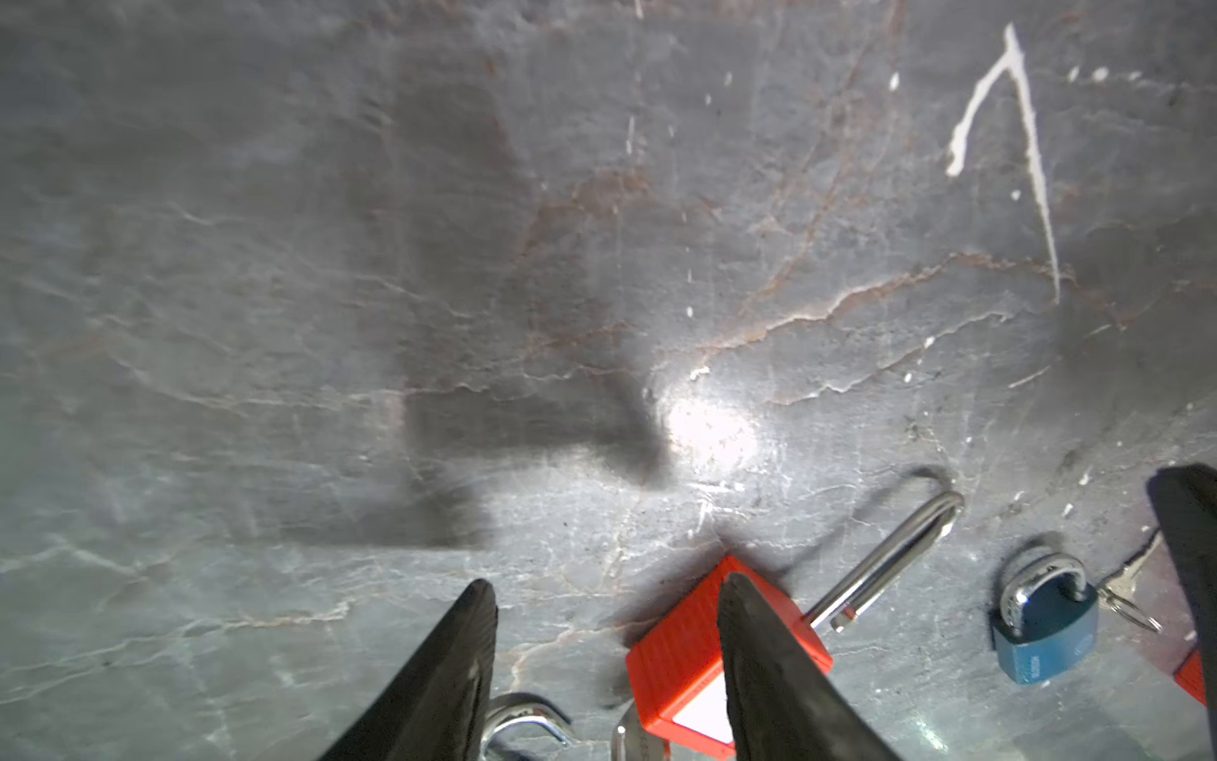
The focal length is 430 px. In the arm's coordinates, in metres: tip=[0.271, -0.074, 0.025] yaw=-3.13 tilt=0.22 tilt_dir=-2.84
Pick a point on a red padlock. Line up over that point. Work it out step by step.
Red padlock: pixel (679, 649)
Going straight down, the gripper lands at: (588, 538)
Gap right in the picture ≈ 0.024 m
Gap up in the picture ≈ -0.035 m
Picture right, in the arm's axes = (cos(yaw), sin(yaw)) = (cos(-3.13), sin(-3.13)) = (-1.000, -0.012)
Picture up, in the arm's axes = (-sin(yaw), cos(yaw)) = (0.012, -1.000)
Move = gap right × picture right + gap up × picture up = 0.024 × (-1.000, -0.012) + (-0.035) × (0.012, -1.000) = (-0.024, 0.035) m
New position = tip + move = (0.271, -0.074) + (-0.024, 0.035) = (0.247, -0.039) m
Distance to move = √((-0.024)² + 0.035²) = 0.042 m
Lined up already (within 0.02 m)? 0.042 ≥ 0.02, so no
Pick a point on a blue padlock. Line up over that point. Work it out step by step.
Blue padlock: pixel (1043, 633)
Going straight down, the gripper lands at: (588, 538)
Gap right in the picture ≈ 0.172 m
Gap up in the picture ≈ -0.070 m
Picture right, in the arm's axes = (cos(yaw), sin(yaw)) = (cos(-3.13), sin(-3.13)) = (-1.000, -0.012)
Picture up, in the arm's axes = (-sin(yaw), cos(yaw)) = (0.012, -1.000)
Move = gap right × picture right + gap up × picture up = 0.172 × (-1.000, -0.012) + (-0.070) × (0.012, -1.000) = (-0.173, 0.068) m
New position = tip + move = (0.271, -0.074) + (-0.173, 0.068) = (0.098, -0.006) m
Distance to move = √((-0.173)² + 0.068²) = 0.186 m
Lined up already (within 0.02 m)? 0.186 ≥ 0.02, so no
